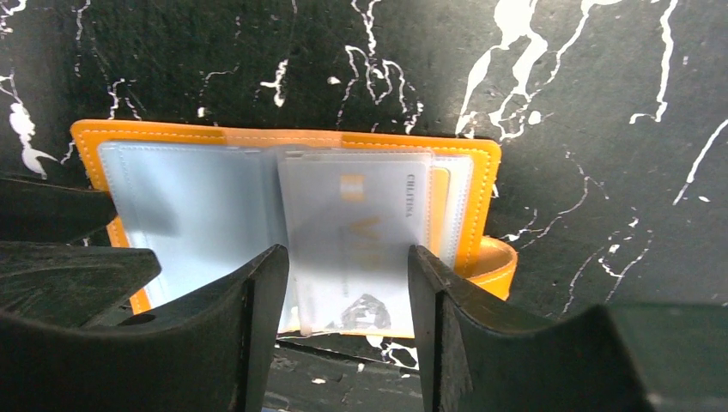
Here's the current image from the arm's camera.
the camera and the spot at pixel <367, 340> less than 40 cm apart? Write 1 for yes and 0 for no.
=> 1
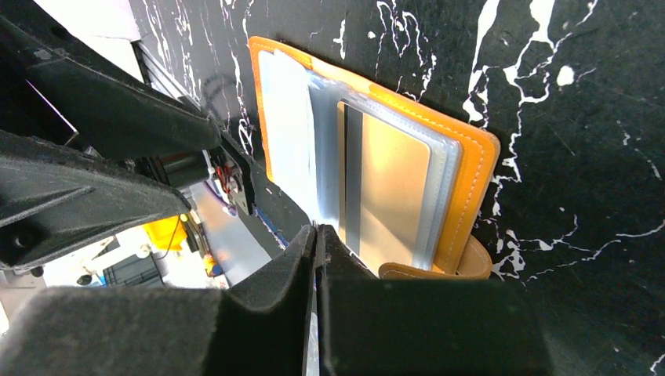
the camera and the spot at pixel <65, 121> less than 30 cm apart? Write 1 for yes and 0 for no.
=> 1
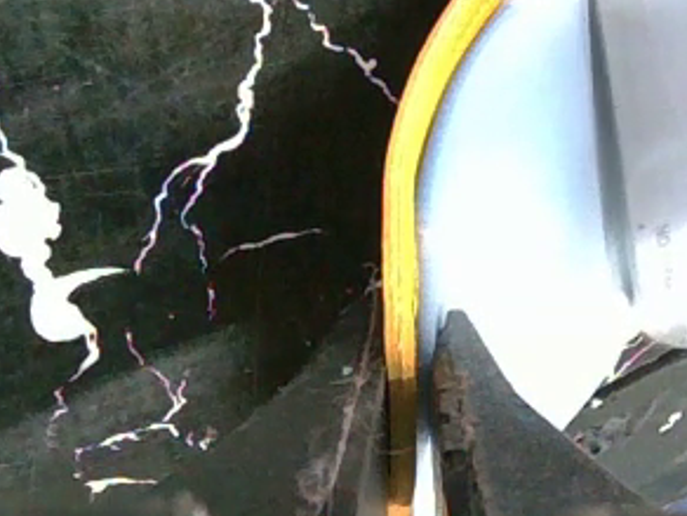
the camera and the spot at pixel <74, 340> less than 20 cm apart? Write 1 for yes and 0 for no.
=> 1
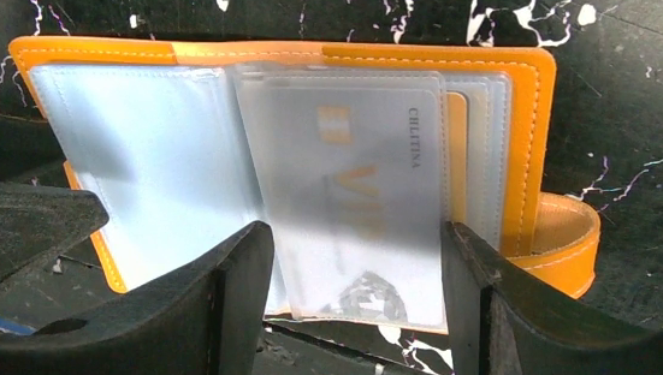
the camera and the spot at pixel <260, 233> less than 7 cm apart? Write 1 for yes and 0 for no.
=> 0
